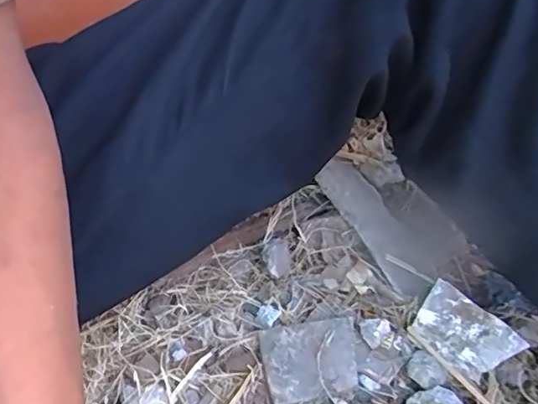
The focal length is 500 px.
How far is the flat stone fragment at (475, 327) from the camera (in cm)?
37.7
